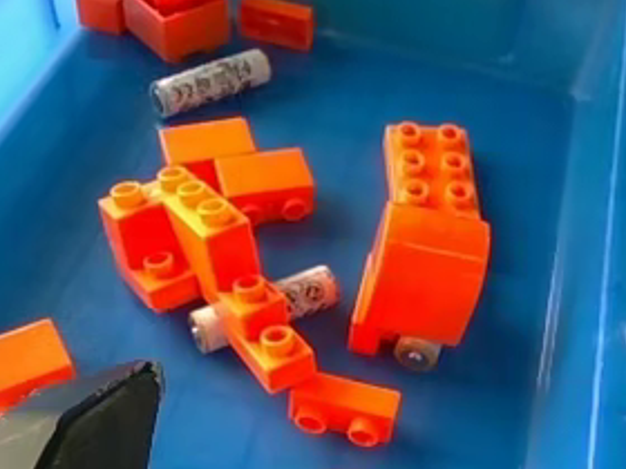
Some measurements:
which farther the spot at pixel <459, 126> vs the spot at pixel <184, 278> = The spot at pixel <459, 126>
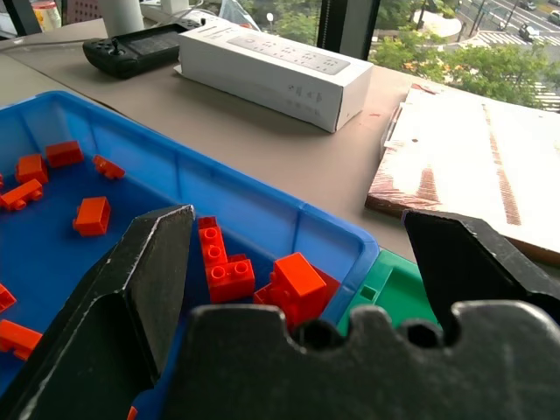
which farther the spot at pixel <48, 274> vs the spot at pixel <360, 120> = The spot at pixel <360, 120>
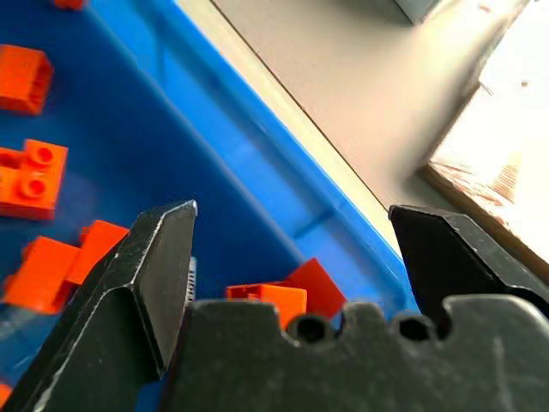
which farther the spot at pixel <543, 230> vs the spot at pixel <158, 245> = The spot at pixel <543, 230>
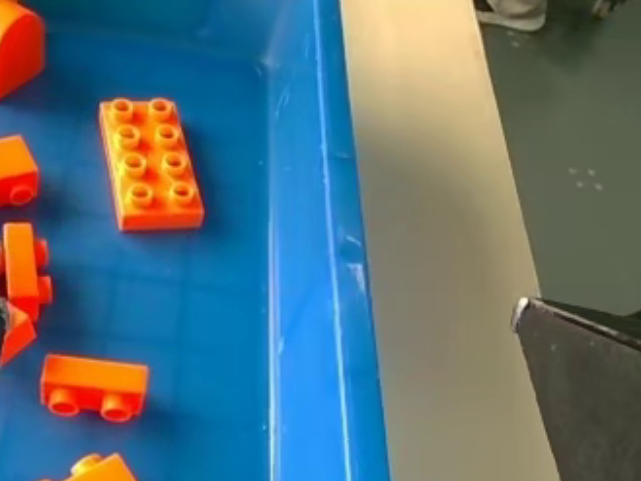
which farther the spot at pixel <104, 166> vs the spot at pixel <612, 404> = The spot at pixel <104, 166>
